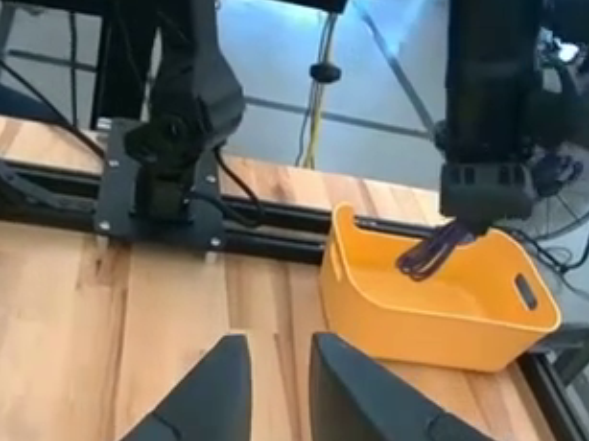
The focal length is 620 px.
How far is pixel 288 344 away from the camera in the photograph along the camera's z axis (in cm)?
55.0

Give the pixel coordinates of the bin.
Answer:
(442, 311)

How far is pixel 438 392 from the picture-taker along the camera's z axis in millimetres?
561

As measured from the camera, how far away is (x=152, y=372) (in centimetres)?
47.9

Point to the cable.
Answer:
(442, 246)

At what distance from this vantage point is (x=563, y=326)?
2.013ft

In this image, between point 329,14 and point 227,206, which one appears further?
point 329,14

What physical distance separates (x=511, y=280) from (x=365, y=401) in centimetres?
59.7

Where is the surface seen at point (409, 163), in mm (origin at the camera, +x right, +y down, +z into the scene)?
(485, -241, 2760)

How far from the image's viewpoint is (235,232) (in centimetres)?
62.7

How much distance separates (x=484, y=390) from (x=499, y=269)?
0.133 meters

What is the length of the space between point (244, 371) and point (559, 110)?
0.372 metres

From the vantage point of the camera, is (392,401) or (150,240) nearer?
(392,401)

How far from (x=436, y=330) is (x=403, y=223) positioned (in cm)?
21.7

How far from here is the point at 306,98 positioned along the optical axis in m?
2.908

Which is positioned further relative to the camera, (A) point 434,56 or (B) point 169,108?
(A) point 434,56

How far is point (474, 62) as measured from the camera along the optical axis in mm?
413

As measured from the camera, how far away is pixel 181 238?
0.581m

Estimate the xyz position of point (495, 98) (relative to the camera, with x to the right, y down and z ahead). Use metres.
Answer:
(0.126, -0.077, 0.414)
